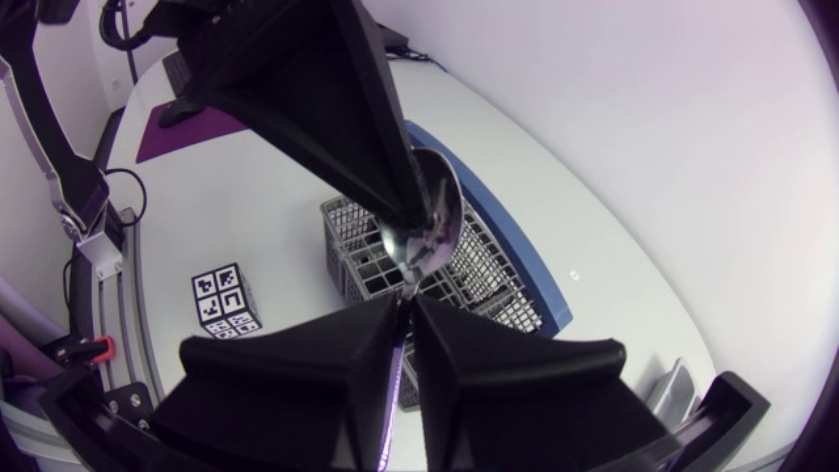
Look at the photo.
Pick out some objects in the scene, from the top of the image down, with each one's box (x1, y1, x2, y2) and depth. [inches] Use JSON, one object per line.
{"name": "black keyboard", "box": [163, 51, 191, 97], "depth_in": 25.0}
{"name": "black computer mouse", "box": [157, 98, 205, 128], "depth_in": 19.1}
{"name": "purple mouse pad", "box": [136, 104, 246, 164], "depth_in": 20.3}
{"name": "black and white marker cube", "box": [191, 264, 262, 340], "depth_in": 10.0}

